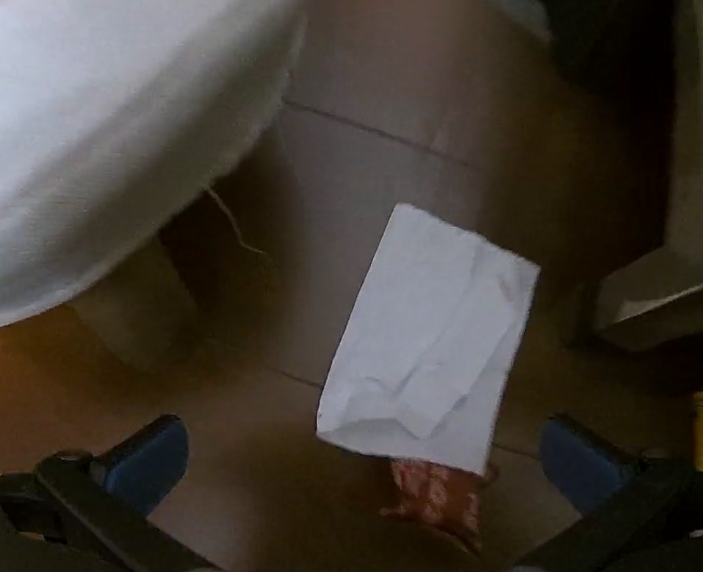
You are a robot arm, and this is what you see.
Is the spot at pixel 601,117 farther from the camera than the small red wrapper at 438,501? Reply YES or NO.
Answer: YES
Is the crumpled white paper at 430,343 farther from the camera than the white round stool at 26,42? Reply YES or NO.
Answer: YES
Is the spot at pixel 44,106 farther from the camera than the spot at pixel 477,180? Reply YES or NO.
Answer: NO
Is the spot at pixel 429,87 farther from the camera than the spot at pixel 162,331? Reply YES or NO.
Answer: YES
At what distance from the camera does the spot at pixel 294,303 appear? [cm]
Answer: around 28.3cm
